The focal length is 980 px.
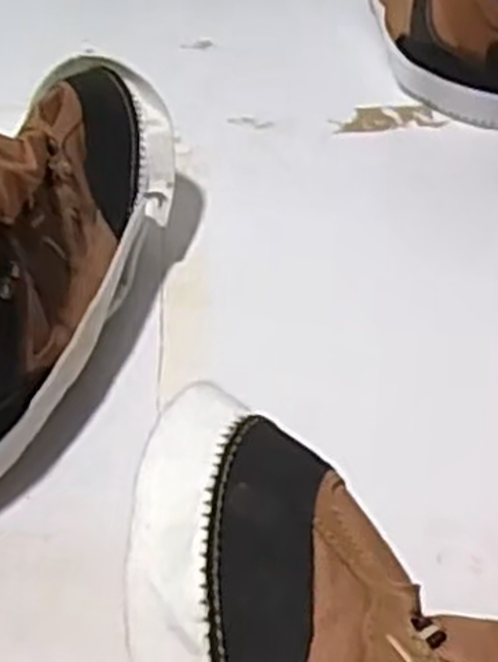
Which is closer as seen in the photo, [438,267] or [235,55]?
[438,267]

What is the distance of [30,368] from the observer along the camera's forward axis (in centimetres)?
46.3

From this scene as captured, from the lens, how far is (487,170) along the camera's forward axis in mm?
648

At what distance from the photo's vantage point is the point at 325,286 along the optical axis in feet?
1.929

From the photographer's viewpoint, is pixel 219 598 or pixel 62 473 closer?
pixel 219 598

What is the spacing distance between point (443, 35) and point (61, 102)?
26.0 cm

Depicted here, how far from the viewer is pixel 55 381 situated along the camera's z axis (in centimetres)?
47.5

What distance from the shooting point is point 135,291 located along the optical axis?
0.554 metres

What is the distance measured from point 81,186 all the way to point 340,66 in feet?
0.833

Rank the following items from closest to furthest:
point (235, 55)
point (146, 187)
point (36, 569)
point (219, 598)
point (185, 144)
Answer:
point (219, 598), point (36, 569), point (146, 187), point (185, 144), point (235, 55)

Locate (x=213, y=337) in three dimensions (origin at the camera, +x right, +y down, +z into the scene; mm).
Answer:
(-20, 4, 548)

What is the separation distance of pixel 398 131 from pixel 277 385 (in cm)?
22.9

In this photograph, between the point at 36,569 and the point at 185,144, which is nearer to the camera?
the point at 36,569

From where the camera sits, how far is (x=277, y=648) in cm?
29.5

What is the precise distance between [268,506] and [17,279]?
193 millimetres

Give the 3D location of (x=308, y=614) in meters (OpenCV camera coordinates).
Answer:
(0.018, 0.088, 0.303)

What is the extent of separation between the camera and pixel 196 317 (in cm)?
55.5

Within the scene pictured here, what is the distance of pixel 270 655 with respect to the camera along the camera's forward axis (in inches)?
11.58

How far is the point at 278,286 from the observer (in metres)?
0.582

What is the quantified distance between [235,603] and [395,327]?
0.979ft

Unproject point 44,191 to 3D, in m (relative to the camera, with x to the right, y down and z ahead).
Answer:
(-0.105, -0.071, 0.495)

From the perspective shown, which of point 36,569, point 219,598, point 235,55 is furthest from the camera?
point 235,55

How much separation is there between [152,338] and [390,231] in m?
0.172
